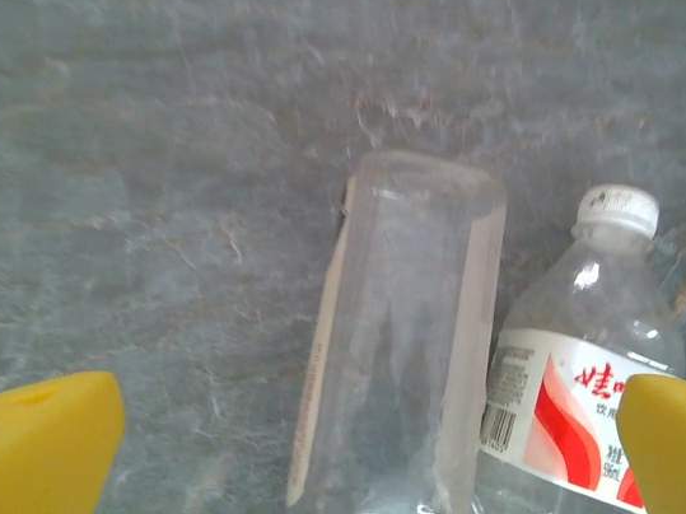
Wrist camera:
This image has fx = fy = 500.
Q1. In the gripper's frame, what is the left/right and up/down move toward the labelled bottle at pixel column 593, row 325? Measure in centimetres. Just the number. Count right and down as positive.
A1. 8.6, 5.0

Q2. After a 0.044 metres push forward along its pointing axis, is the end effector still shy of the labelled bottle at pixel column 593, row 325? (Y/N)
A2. Y.

